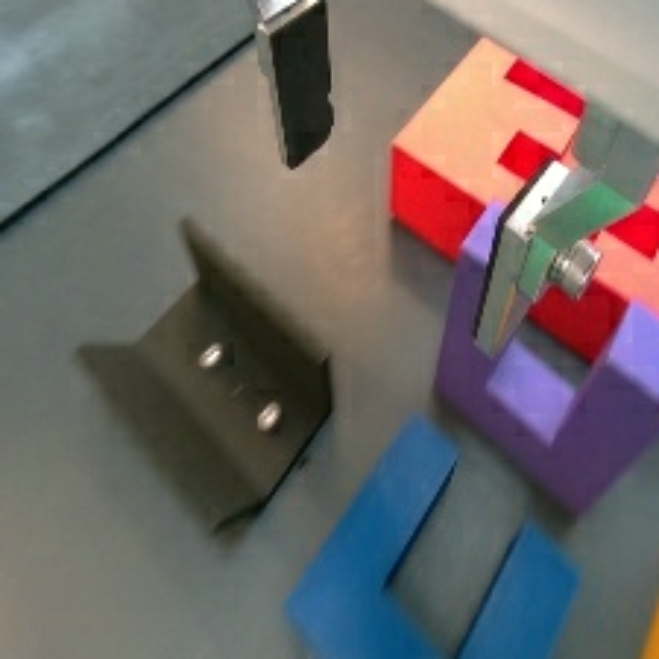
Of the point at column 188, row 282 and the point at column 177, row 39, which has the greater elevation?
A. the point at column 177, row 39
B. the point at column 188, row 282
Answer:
A
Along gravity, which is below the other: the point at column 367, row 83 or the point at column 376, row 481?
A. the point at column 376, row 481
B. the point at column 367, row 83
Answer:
B
